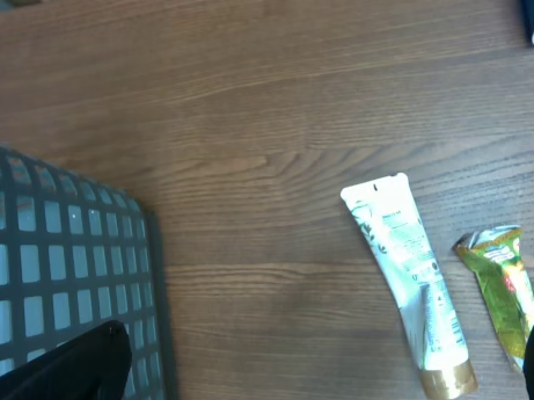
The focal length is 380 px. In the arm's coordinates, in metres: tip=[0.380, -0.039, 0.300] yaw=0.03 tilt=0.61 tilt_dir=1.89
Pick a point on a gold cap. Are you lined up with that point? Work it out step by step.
Gold cap: pixel (450, 383)
Going straight down, the gripper lands at: (377, 279)
Error right in the image ≈ 0.065 m
Error up in the image ≈ -0.085 m
Image right, in the arm's axes = (cos(yaw), sin(yaw)) = (cos(0.03), sin(0.03)) = (1.000, 0.030)
Image up, in the arm's axes = (-sin(yaw), cos(yaw)) = (-0.030, 1.000)
Move = error right · image right + error up · image up = 0.065 · (1.000, 0.030) + (-0.085) · (-0.030, 1.000) = (0.068, -0.083) m
Goal = tip + move = (0.380, -0.039) + (0.068, -0.083) = (0.448, -0.122) m
Distance to move = √(0.068² + (-0.083)²) = 0.107 m
Lined up (within 0.02 m)? 0.107 ≥ 0.02, so no
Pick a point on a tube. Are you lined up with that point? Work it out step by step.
Tube: pixel (380, 201)
Going straight down, the gripper lands at: (377, 279)
Error right in the image ≈ 0.005 m
Error up in the image ≈ 0.078 m
Image right, in the arm's axes = (cos(yaw), sin(yaw)) = (cos(0.03), sin(0.03)) = (1.000, 0.030)
Image up, in the arm's axes = (-sin(yaw), cos(yaw)) = (-0.030, 1.000)
Move = error right · image right + error up · image up = 0.005 · (1.000, 0.030) + 0.078 · (-0.030, 1.000) = (0.003, 0.078) m
Goal = tip + move = (0.380, -0.039) + (0.003, 0.078) = (0.383, 0.039) m
Distance to move = √(0.003² + 0.078²) = 0.078 m
Lined up (within 0.02 m)? 0.078 ≥ 0.02, so no
